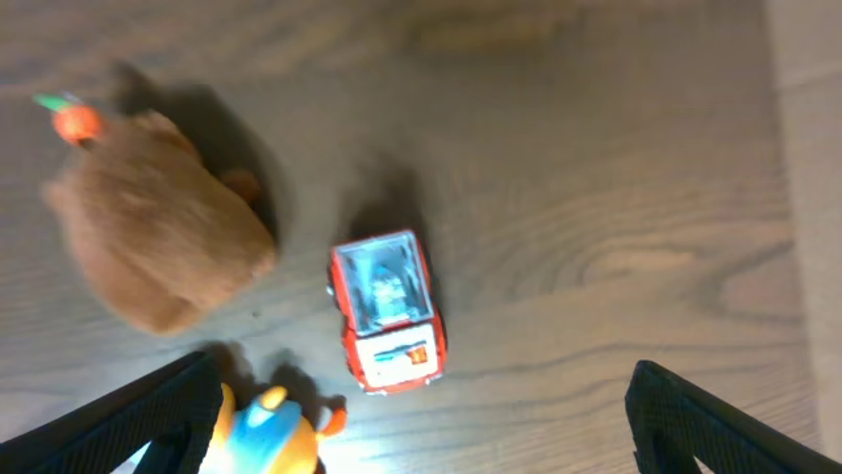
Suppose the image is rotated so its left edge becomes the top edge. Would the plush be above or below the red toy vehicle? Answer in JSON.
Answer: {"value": "above"}
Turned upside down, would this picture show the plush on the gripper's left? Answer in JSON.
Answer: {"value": "no"}
